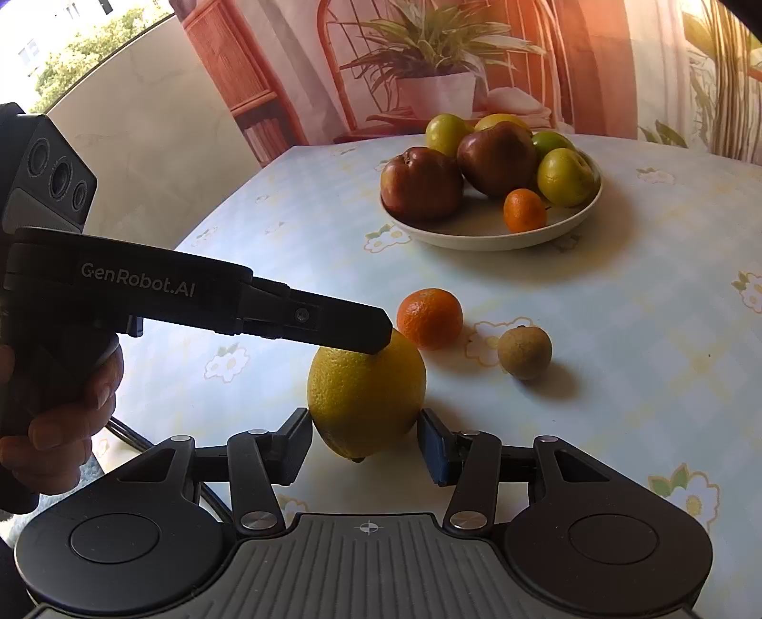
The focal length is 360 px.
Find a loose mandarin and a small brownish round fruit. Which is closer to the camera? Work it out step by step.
Loose mandarin: pixel (430, 318), depth ≈ 18.7 cm
Small brownish round fruit: pixel (524, 352), depth ≈ 15.6 cm
Depths: 15.6 < 18.7
Answer: small brownish round fruit
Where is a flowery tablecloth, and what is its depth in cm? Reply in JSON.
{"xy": [643, 334], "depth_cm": 15.8}
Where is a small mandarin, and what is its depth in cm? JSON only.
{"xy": [525, 210], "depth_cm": 21.1}
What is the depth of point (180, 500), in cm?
5.9
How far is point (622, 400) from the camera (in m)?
0.143
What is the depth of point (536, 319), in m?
0.194
